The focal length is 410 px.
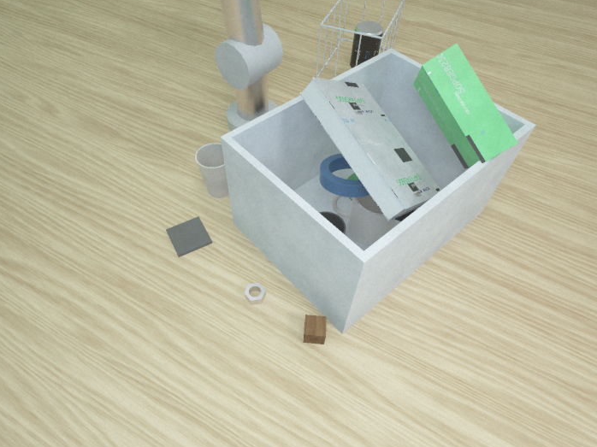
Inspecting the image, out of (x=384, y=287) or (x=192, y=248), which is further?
(x=192, y=248)

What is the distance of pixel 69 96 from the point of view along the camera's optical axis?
103.2cm

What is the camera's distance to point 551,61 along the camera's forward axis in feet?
3.92

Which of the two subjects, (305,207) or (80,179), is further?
(80,179)

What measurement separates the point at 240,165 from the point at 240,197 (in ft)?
0.28

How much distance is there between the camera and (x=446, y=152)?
809 mm

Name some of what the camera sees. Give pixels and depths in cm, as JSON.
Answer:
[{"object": "can", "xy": [367, 43], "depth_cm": 106.2}, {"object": "book", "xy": [370, 145], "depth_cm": 58.7}, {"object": "nut", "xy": [253, 288], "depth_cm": 70.0}, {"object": "tile", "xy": [189, 236], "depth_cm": 76.6}]

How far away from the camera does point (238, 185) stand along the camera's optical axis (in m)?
0.67

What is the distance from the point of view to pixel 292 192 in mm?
557

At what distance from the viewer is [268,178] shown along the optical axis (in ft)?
1.88

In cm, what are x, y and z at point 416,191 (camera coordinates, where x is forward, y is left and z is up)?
(60.1, -17.2, 4.7)

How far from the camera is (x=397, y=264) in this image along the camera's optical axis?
0.62 m

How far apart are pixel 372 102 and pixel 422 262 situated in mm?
297

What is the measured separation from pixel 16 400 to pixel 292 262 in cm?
46.2

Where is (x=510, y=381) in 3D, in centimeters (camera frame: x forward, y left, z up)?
(63.0, -32.3, -24.2)

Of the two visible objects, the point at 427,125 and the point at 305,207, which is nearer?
the point at 305,207

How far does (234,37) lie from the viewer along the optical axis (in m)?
0.79

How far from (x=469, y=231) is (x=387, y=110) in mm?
300
